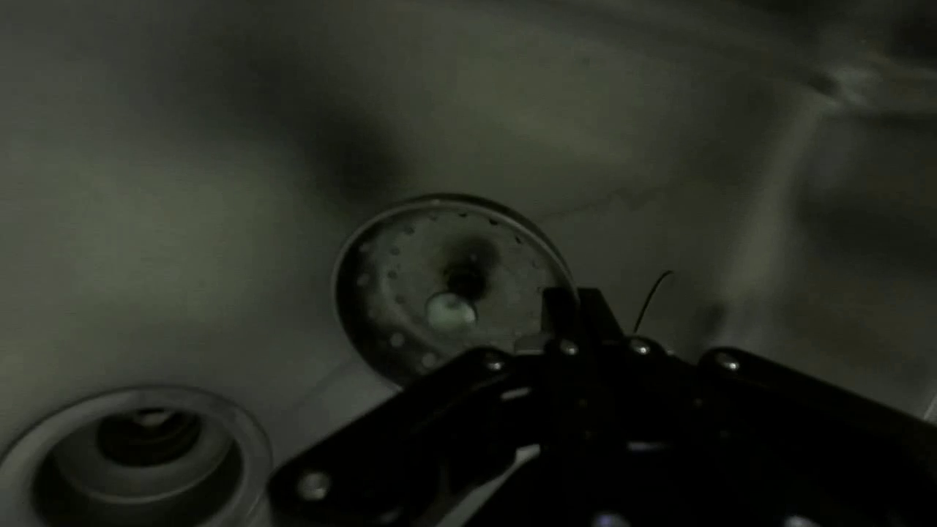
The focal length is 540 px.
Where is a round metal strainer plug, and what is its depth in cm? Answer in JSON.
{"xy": [447, 268], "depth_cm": 17.5}
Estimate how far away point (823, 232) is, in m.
0.33
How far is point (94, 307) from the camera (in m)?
0.22
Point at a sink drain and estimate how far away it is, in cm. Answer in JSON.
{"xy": [148, 456], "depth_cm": 29.8}
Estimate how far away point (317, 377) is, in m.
0.27
